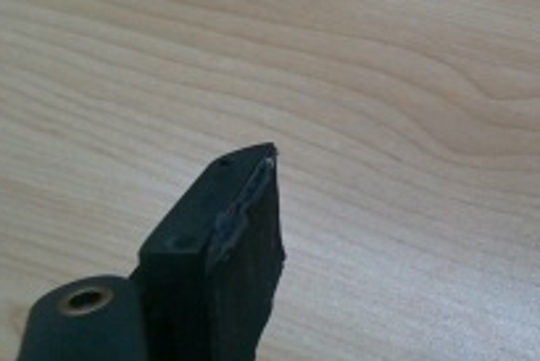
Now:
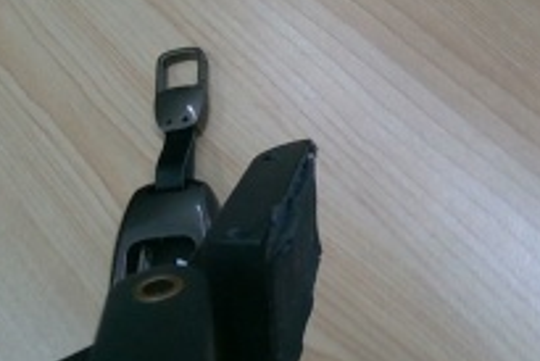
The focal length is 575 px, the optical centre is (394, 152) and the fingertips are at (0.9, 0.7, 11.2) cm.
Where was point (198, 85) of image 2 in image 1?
out of view
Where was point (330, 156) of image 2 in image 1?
[62, 123]
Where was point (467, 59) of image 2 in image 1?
[197, 3]
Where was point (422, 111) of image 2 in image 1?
[156, 56]
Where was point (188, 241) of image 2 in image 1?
out of view
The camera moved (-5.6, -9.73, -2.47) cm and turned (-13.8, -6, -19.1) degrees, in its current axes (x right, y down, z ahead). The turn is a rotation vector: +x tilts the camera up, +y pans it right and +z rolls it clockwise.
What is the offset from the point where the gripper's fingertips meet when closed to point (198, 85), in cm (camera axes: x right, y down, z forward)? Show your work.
In image 1: out of view, so can't triangulate
Depth ≈ 23.7 cm
Right of the camera = (x - centre x) · depth / focal length = (198 - 394) · 23.7 / 575 = -8.1 cm
Down from the camera = (y - centre y) · depth / focal length = (85 - 152) · 23.7 / 575 = -2.8 cm
From the fingertips = (right, down, depth) - fingertips = (-8.1, -2.8, 23.7) - (0.9, 0.7, 11.2) = (-9.0, -3.5, 12.5) cm
Would the fingertips close on that exact spot? no
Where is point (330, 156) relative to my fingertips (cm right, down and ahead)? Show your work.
In image 1: (62, 123)
Lens distortion: small
With the camera's turn undone = (62, 123) rotated by (13.8, 6, 19.1) degrees = (170, -113)
Disparity in y = -113 - 156 = -269 px
Pixels from centre = -113 - 152 = -265 px
Depth = (focal length · move down - pixels from centre · move ahead) / disparity = (575 · (-9.73) - (-265) · (-2.47)) / (-269) = (-5594.75 - 654.55) / (-269) = -6249.3 / (-269) = 23.2 cm
Right of the camera = (x - centre x) · depth / focal length = (330 - 394) · 23.2 / 575 = -2.6 cm
Down from the camera = (y - centre y) · depth / focal length = (156 - 152) · 23.2 / 575 = 0.2 cm
From the fingertips = (right, down, depth) - fingertips = (-2.6, 0.2, 23.2) - (0.9, 0.7, 11.2) = (-3.5, -0.5, 12.0) cm
Would the fingertips close on that exact spot? no
